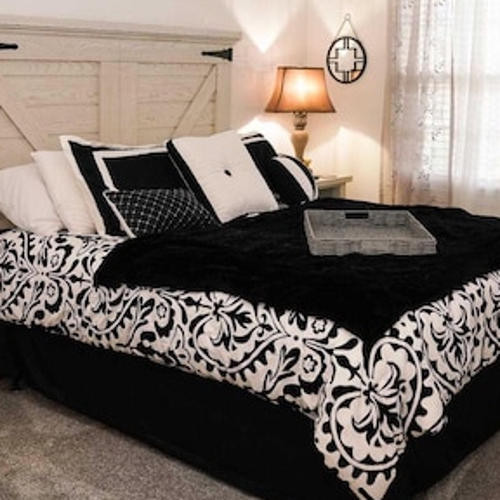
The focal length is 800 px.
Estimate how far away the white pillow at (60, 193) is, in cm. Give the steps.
Edge pixels: (47, 150), (84, 235)
Real size ≈ 40.2 cm
Apparent size = √((84 − 47)² + (235 − 150)²) = 93 px
Depth = focal length × real size / apparent size = 800 × 40.2 / 93 = 345.8 cm
